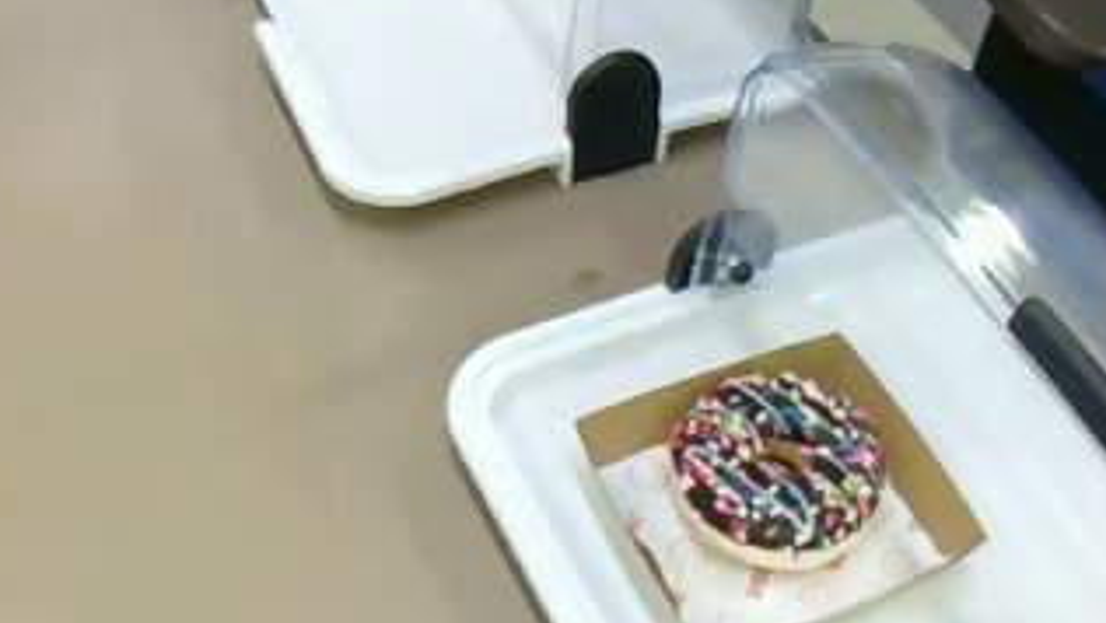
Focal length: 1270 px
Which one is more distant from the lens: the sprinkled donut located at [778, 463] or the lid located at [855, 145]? sprinkled donut
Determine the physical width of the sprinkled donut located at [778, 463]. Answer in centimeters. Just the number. 9.0
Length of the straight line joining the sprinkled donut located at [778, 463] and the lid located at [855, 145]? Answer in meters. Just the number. 0.149
